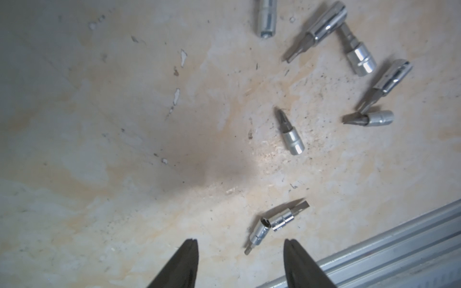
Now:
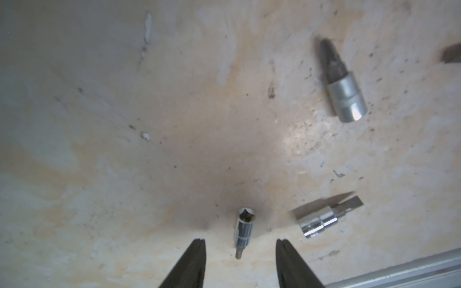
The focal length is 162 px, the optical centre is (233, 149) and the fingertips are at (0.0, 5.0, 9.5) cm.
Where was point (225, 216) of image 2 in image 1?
[217, 218]
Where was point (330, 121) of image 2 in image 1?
[285, 153]
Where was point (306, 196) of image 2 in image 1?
[273, 202]
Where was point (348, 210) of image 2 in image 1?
[300, 210]
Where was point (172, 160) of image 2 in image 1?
[182, 177]
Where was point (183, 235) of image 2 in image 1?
[183, 236]
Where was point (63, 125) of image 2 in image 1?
[103, 152]
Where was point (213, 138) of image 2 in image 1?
[212, 162]
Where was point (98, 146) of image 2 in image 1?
[127, 167]
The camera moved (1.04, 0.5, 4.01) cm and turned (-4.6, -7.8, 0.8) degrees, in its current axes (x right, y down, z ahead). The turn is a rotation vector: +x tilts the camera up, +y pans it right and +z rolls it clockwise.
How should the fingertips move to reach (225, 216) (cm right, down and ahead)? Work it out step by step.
Same point in image 1: (217, 218)
Lens distortion: small
Without the rotation = (217, 218) rotated by (4.6, 7.8, -0.8) degrees = (240, 203)
Shift in x = 240 - 225 = 15 px
Pixels from centre = 240 - 233 = 7 px
Depth = (focal length × move right - pixels from centre × move ahead) / shift = (162 × 1.04 - 7 × 4.01) / 15 = (168.48 - 28.07) / 15 = 140.41 / 15 = 9.4 cm
Right of the camera ≈ -0.5 cm
Down from the camera ≈ 3.6 cm
Offset = (right, down, depth) - fingertips = (-0.5, 3.6, 9.4) - (0.0, 5.0, 9.5) = (-0.5, -1.4, -0.1) cm
Between the fingers? maybe
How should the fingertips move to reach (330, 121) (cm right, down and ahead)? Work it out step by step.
Same point in image 1: (285, 153)
Lens distortion: small
Without the rotation = (285, 153) rotated by (4.6, 7.8, -0.8) degrees = (311, 139)
Shift in x = 311 - 330 = -19 px
Pixels from centre = 311 - 233 = 78 px
Depth = (focal length × move right - pixels from centre × move ahead) / shift = (162 × 1.04 - 78 × 4.01) / (-19) = (168.48 - 312.78) / (-19) = -144.3 / (-19) = 7.6 cm
Right of the camera = (x - centre x) × depth / focal length = (330 - 233) × 7.6 / 162 = 4.6 cm
Down from the camera = (y - centre y) × depth / focal length = (121 - 149) × 7.6 / 162 = -1.3 cm
Offset = (right, down, depth) - fingertips = (4.6, -1.3, 7.6) - (0.0, 5.0, 9.5) = (4.6, -6.3, -1.9) cm
Between the fingers? no
